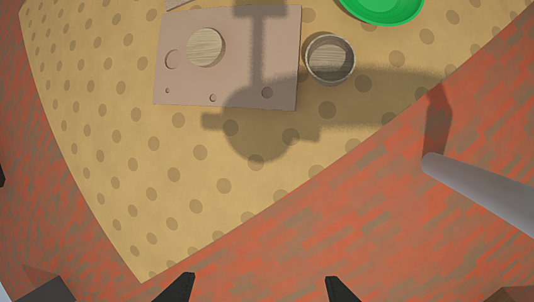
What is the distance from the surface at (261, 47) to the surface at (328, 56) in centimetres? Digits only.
8.8

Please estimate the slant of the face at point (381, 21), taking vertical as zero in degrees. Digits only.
42

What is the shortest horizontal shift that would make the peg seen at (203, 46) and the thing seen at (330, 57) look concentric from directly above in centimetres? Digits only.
16.5

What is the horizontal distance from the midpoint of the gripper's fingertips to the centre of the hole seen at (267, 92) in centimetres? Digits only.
13.3

